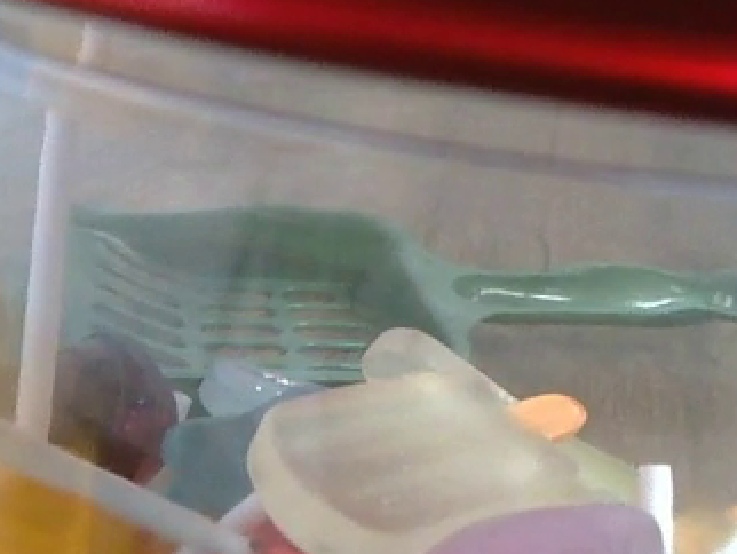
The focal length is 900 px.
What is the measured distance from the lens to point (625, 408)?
0.732 ft

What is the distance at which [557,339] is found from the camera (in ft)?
0.80

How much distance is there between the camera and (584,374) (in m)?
0.23

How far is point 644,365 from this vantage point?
0.24 metres
